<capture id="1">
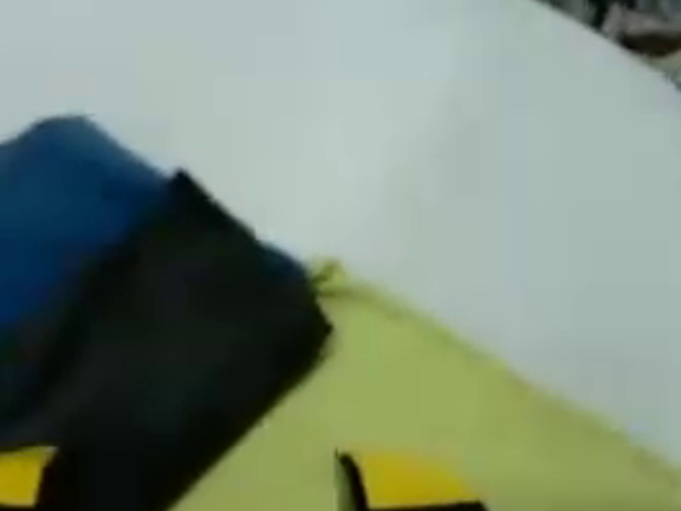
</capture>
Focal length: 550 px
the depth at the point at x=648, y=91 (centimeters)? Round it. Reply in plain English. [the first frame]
It's 43 centimeters away.
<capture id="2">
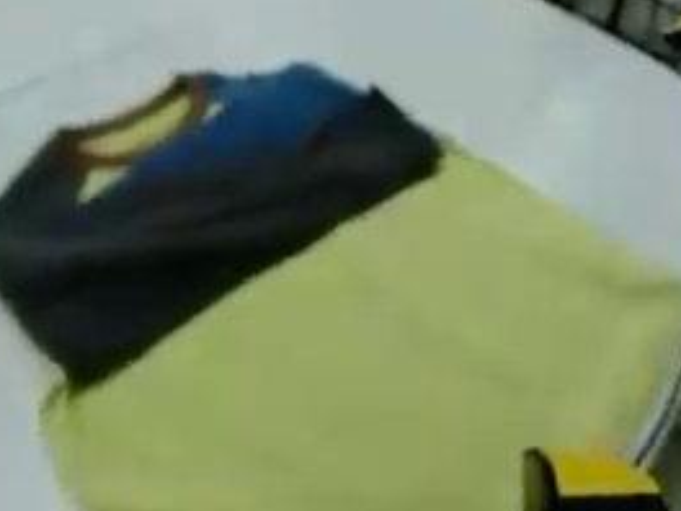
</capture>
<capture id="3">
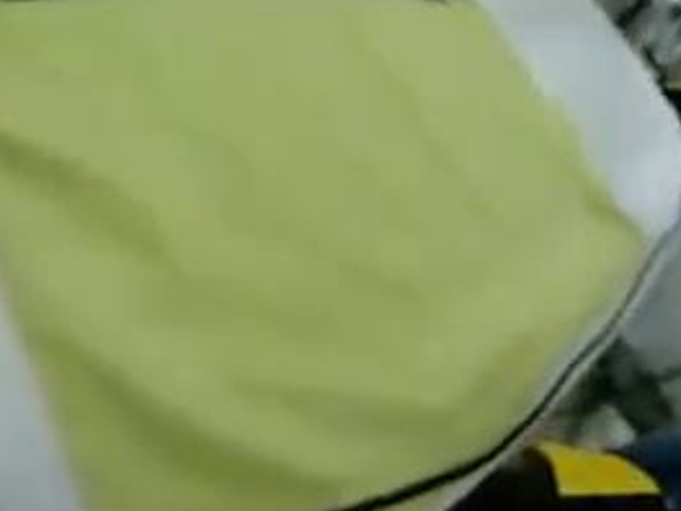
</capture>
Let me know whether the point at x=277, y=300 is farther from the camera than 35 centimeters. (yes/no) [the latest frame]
no
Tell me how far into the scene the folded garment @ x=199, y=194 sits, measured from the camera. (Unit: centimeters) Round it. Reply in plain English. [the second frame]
That's 36 centimeters.
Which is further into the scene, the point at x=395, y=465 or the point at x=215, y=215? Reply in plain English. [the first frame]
The point at x=215, y=215 is farther.
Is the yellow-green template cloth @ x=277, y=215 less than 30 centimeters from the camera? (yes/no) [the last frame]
yes
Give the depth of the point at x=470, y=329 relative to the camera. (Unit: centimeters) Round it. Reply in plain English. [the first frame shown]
The point at x=470, y=329 sits about 23 centimeters away.
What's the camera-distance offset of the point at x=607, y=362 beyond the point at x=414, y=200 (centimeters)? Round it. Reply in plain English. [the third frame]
Something like 73 centimeters.
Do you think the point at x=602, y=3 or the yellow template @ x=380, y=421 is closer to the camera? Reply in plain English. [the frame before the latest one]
The yellow template @ x=380, y=421 is nearer the lens.
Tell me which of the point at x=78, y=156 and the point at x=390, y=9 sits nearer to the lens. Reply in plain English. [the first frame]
The point at x=78, y=156 sits closer.
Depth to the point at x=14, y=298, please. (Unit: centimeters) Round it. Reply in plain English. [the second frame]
It's about 28 centimeters away.
